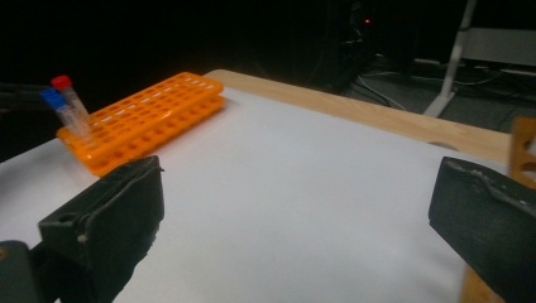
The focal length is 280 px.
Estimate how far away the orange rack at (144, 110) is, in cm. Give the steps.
Physical size ≈ 23.9 cm
Edges: (74, 155), (221, 84)
Size in pixels = √((221 − 74)² + (155 − 84)²) = 163 px
Distance from the camera = focal length × physical size ÷ size in pixels = 280 × 23.9 ÷ 163 = 41.1 cm
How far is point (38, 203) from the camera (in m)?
0.359
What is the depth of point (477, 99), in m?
1.519
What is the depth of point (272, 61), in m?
1.632
